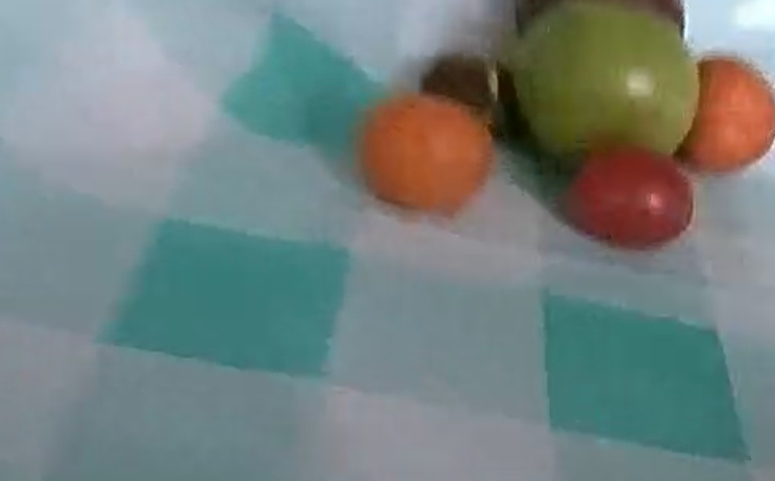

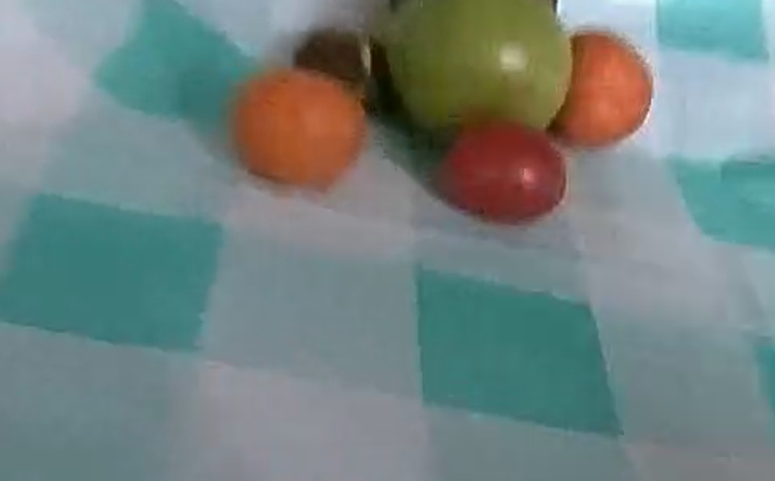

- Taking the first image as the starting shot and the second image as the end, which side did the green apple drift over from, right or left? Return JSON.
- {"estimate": "right"}
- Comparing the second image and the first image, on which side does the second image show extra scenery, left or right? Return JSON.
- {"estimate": "right"}
